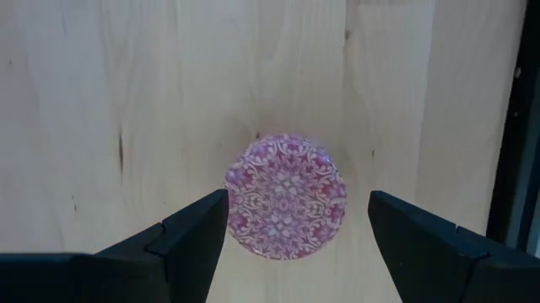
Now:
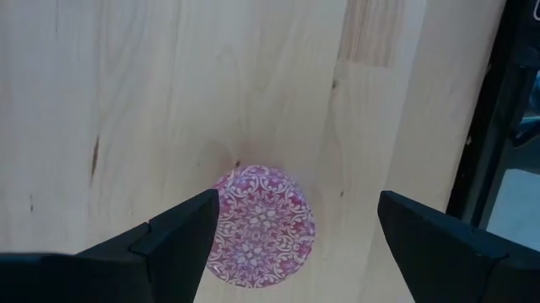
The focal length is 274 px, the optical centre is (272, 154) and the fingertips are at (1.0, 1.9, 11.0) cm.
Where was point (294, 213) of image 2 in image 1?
[320, 175]
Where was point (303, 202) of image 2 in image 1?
[328, 162]
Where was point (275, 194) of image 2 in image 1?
[296, 157]
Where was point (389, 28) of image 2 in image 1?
out of view
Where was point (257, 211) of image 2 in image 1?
[280, 178]
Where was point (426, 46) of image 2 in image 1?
out of view
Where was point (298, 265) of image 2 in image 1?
[333, 231]
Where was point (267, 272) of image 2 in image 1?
[302, 241]
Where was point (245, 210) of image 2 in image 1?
[268, 179]
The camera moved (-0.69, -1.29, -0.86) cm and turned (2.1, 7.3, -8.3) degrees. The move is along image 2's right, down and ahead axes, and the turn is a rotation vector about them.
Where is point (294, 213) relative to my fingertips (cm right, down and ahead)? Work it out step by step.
Match in image 1: (320, 175)
Lens distortion: small
Corrected for the turn = (320, 175) rotated by (-2.1, -7.3, 8.3) degrees = (281, 189)
Disparity in y = 189 - 213 = -24 px
Pixels from centre = 189 - 154 = 35 px
Depth = (focal length * move down - pixels from centre * move ahead) / disparity = (274 * (-1.29) - 35 * (-0.86)) / (-24) = (-353.46 - (-30.1)) / (-24) = -323.36 / (-24) = 13.5 cm
Right of the camera = (x - centre x) * depth / focal length = (294 - 272) * 13.5 / 274 = 1.1 cm
Down from the camera = (y - centre y) * depth / focal length = (213 - 154) * 13.5 / 274 = 2.9 cm
From the fingertips = (right, down, depth) - fingertips = (1.1, 2.9, 13.5) - (1.0, 1.9, 11.0) = (0.1, 1.0, 2.5) cm
Between the fingers? no
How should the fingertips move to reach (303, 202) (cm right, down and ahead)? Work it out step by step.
Match in image 1: (328, 162)
Lens distortion: small
Corrected for the turn = (328, 162) rotated by (-2.1, -7.3, 8.3) degrees = (290, 177)
Disparity in y = 177 - 202 = -25 px
Pixels from centre = 177 - 154 = 23 px
Depth = (focal length * move down - pixels from centre * move ahead) / disparity = (274 * (-1.29) - 23 * (-0.86)) / (-25) = (-353.46 - (-19.78)) / (-25) = -333.68 / (-25) = 13.3 cm
Right of the camera = (x - centre x) * depth / focal length = (303 - 272) * 13.3 / 274 = 1.5 cm
Down from the camera = (y - centre y) * depth / focal length = (202 - 154) * 13.3 / 274 = 2.3 cm
From the fingertips = (right, down, depth) - fingertips = (1.5, 2.3, 13.3) - (1.0, 1.9, 11.0) = (0.5, 0.4, 2.3) cm
Between the fingers? no
